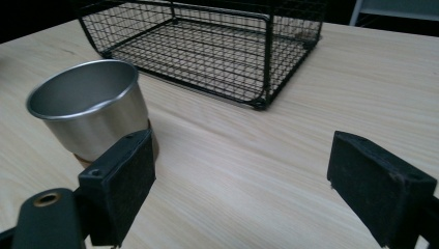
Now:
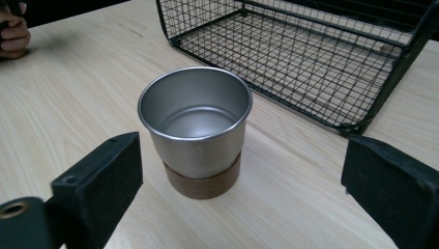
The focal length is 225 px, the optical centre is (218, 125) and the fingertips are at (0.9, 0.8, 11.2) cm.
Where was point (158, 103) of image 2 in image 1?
[62, 100]
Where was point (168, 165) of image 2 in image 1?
[79, 156]
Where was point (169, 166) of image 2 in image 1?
[80, 156]
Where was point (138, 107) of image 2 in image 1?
[27, 102]
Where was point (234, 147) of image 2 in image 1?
[131, 116]
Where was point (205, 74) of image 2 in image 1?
[104, 67]
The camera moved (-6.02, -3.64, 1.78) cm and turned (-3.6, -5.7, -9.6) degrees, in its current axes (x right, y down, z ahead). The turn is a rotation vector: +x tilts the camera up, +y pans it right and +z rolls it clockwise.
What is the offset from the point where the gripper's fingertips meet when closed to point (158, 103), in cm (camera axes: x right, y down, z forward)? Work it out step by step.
Match in image 1: (62, 100)
Lens distortion: small
Corrected for the turn = (62, 100) rotated by (3.6, 5.7, 9.6) degrees = (98, 65)
Disparity in x = 98 - 158 = -60 px
Pixels from centre = 98 - 218 = -120 px
Depth = (focal length × move right - pixels from centre × move ahead) / disparity = (225 × (-6.02) - (-120) × 1.78) / (-60) = (-1354.5 - (-213.6)) / (-60) = -1140.9 / (-60) = 19.0 cm
Right of the camera = (x - centre x) × depth / focal length = (158 - 218) × 19.0 / 225 = -5.1 cm
Down from the camera = (y - centre y) × depth / focal length = (103 - 125) × 19.0 / 225 = -1.9 cm
Offset = (right, down, depth) - fingertips = (-5.1, -1.9, 19.0) - (0.9, 0.8, 11.2) = (-6.0, -2.7, 7.8) cm
Would closing now pinch that exact spot? no
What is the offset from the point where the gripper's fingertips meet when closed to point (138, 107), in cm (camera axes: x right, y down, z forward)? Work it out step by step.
Match in image 1: (27, 102)
Lens distortion: small
Corrected for the turn = (27, 102) rotated by (3.6, 5.7, 9.6) degrees = (68, 62)
Disparity in x = 68 - 138 = -70 px
Pixels from centre = 68 - 218 = -150 px
Depth = (focal length × move right - pixels from centre × move ahead) / disparity = (225 × (-6.02) - (-150) × 1.78) / (-70) = (-1354.5 - (-267)) / (-70) = -1087.5 / (-70) = 15.5 cm
Right of the camera = (x - centre x) × depth / focal length = (138 - 218) × 15.5 / 225 = -5.5 cm
Down from the camera = (y - centre y) × depth / focal length = (107 - 125) × 15.5 / 225 = -1.2 cm
Offset = (right, down, depth) - fingertips = (-5.5, -1.2, 15.5) - (0.9, 0.8, 11.2) = (-6.4, -2.0, 4.3) cm
Would closing now pinch that exact spot? no
